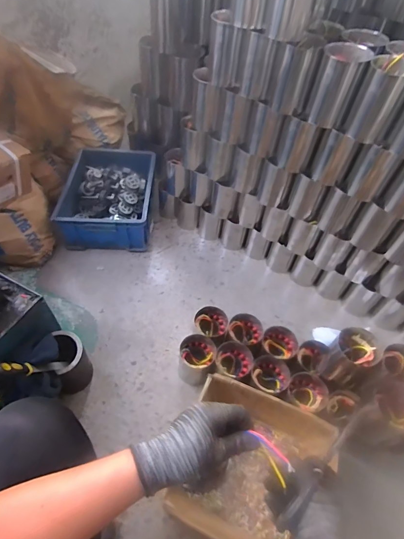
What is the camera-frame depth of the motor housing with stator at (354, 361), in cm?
77.0
